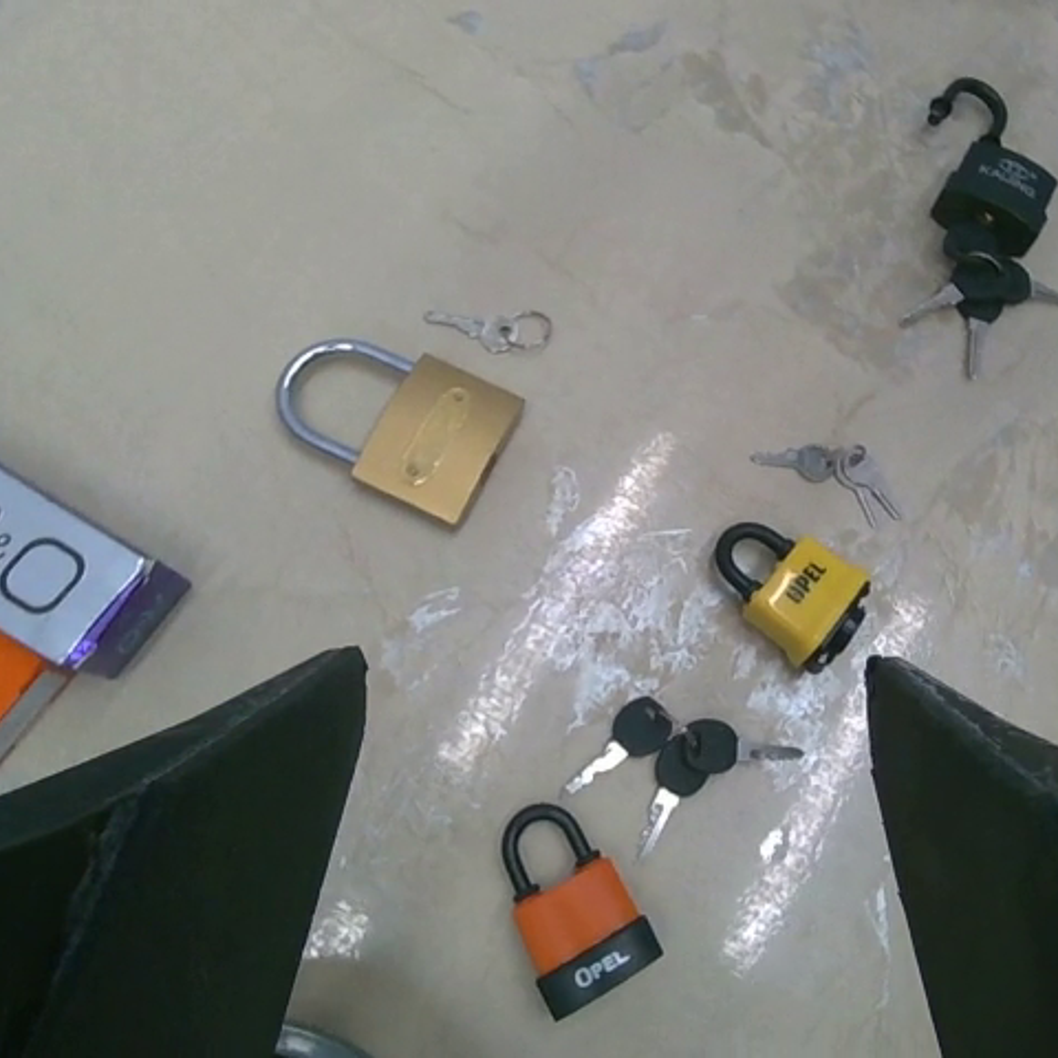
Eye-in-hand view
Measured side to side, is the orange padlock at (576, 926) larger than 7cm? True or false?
false
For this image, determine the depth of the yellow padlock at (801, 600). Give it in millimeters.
360mm
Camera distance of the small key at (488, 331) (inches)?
16.0in
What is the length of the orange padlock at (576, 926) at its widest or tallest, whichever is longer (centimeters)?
7.2cm
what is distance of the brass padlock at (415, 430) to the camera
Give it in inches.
14.5in
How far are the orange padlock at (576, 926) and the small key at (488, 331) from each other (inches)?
10.3in
